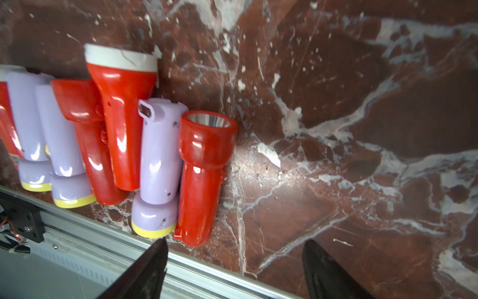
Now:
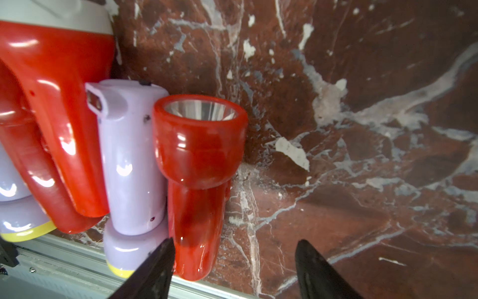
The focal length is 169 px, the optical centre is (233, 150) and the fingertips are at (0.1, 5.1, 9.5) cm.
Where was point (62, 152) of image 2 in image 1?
[116, 141]
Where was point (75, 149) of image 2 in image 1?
[125, 140]
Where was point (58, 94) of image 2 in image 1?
[123, 105]
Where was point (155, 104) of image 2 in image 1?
[182, 115]
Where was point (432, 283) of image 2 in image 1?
[373, 261]
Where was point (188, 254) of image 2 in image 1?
[192, 222]
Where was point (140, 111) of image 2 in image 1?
[172, 118]
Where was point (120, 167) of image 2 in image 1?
[153, 154]
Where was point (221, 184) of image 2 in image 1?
[219, 168]
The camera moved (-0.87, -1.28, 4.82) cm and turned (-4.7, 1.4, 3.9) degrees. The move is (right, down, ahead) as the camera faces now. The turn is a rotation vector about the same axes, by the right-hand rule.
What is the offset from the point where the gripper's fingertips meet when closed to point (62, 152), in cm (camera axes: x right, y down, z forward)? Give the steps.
Match in image 1: (116, 141)
Lens distortion: small
Corrected for the turn = (116, 141) rotated by (4.7, -1.4, -3.9) degrees = (108, 135)
Parallax in x = 108 - 62 = 46 px
Pixels from centre = 108 - 233 = -125 px
Depth = (focal length * move right - pixels from centre * move ahead) / parallax = (169 * (-0.87) - (-125) * 4.82) / 46 = (-147.03 - (-602.5)) / 46 = 455.47 / 46 = 9.9 cm
Right of the camera = (x - centre x) * depth / focal length = (62 - 233) * 9.9 / 169 = -10.0 cm
Down from the camera = (y - centre y) * depth / focal length = (152 - 150) * 9.9 / 169 = 0.1 cm
Offset = (right, down, depth) - fingertips = (-10.0, 0.1, 9.9) - (0.1, 5.1, 9.5) = (-10.1, -5.0, 0.4) cm
Between the fingers? no
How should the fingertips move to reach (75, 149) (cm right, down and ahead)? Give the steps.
Match in image 1: (125, 140)
Lens distortion: small
Corrected for the turn = (125, 140) rotated by (4.7, -1.4, -3.9) degrees = (117, 133)
Parallax in x = 117 - 75 = 42 px
Pixels from centre = 117 - 233 = -116 px
Depth = (focal length * move right - pixels from centre * move ahead) / parallax = (169 * (-0.87) - (-116) * 4.82) / 42 = (-147.03 - (-559.12)) / 42 = 412.09 / 42 = 9.8 cm
Right of the camera = (x - centre x) * depth / focal length = (75 - 233) * 9.8 / 169 = -9.2 cm
Down from the camera = (y - centre y) * depth / focal length = (149 - 150) * 9.8 / 169 = -0.1 cm
Offset = (right, down, depth) - fingertips = (-9.2, -0.1, 9.8) - (0.1, 5.1, 9.5) = (-9.3, -5.2, 0.3) cm
Between the fingers? no
